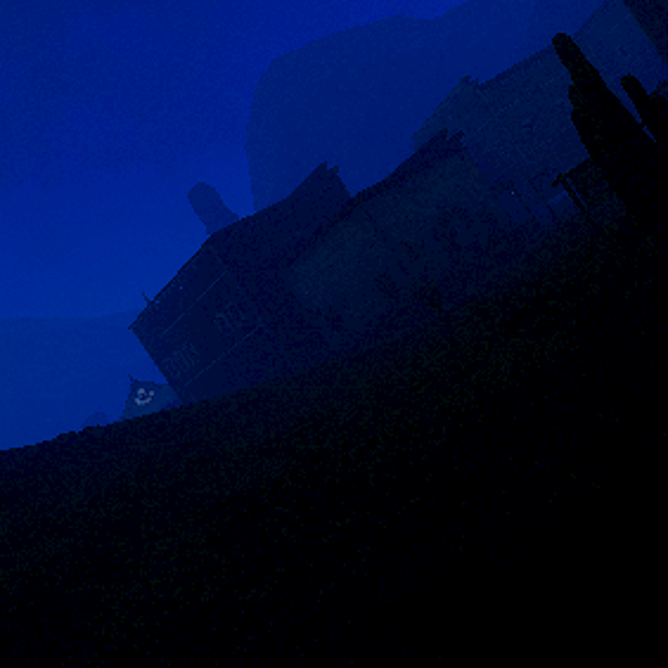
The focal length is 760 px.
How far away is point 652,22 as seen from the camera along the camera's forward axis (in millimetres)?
35383

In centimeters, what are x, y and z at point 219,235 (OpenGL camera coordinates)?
(-719, 638, -5014)

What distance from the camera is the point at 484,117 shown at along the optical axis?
58.2m

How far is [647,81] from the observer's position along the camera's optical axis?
7033 cm

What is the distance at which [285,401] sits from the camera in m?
31.2

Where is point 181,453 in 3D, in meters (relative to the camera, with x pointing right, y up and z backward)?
(-4.97, -3.91, -27.65)

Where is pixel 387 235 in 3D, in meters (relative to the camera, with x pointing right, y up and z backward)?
(2.91, 5.37, -41.43)

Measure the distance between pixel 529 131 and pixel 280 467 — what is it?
50.2 metres

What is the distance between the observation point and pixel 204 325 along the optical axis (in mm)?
54648

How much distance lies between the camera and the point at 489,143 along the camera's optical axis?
2355 inches

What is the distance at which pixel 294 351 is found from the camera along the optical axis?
164ft

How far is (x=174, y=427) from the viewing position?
32668mm

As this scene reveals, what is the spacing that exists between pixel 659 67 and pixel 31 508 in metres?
66.7

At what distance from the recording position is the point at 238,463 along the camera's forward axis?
25.5 meters

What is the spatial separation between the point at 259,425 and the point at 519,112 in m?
38.8
